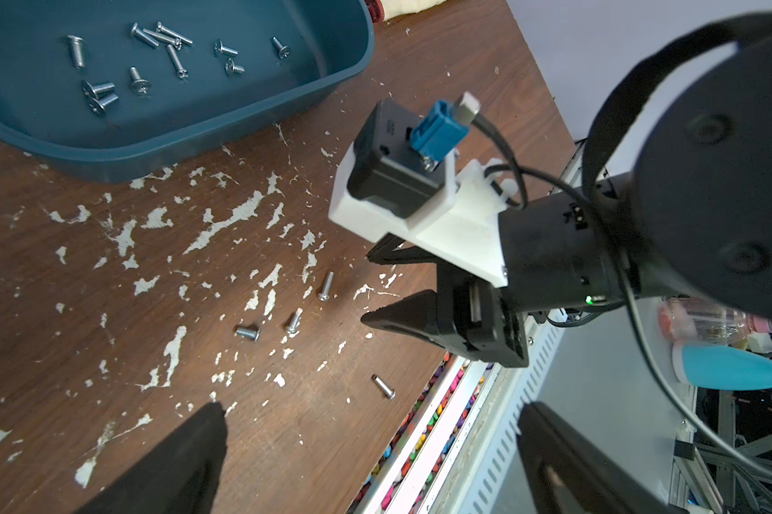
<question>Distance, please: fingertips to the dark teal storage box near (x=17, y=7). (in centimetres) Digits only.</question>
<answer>28.8</answer>
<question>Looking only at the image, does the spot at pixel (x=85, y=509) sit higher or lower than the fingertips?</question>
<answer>lower</answer>
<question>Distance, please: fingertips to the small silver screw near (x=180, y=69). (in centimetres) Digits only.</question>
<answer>24.9</answer>
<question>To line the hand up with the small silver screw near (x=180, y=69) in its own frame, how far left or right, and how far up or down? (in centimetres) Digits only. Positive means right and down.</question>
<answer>-13.6, -9.5</answer>
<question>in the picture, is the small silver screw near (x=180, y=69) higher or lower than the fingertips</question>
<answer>higher</answer>
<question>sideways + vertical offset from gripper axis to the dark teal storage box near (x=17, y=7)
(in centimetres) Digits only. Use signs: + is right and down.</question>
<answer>-20.7, -12.4</answer>
